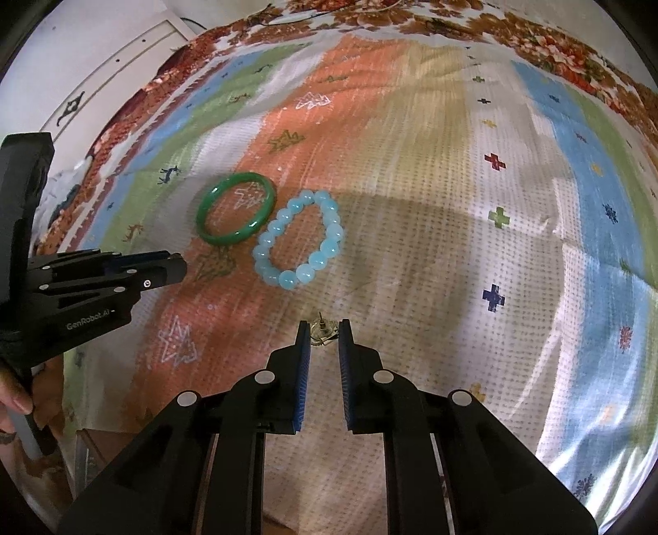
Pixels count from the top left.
<question>I'm checking: pixel (543, 308) further than 0.21 meters from the camera?
(a) No (b) Yes</question>
<answer>a</answer>
<question>How far does pixel (258, 330) lie from the point of view of this shot?
(a) 0.15 meters (b) 0.04 meters (c) 0.08 meters (d) 0.02 meters</question>
<answer>a</answer>
<question>Checking: how far is pixel (175, 107) from my camera right now?
(a) 0.67 meters (b) 0.36 meters</question>
<answer>b</answer>
<question>From where the camera stands, is pixel (230, 246) or pixel (151, 159) closer?
(a) pixel (230, 246) (b) pixel (151, 159)</question>
<answer>a</answer>
<question>Between pixel (467, 173) and pixel (258, 330), what's the distance?
(a) 0.18 meters (b) 0.34 meters</question>
<answer>a</answer>
<question>Find out if pixel (485, 124) is farther than 0.1 meters from the camera
(a) No (b) Yes</question>
<answer>b</answer>
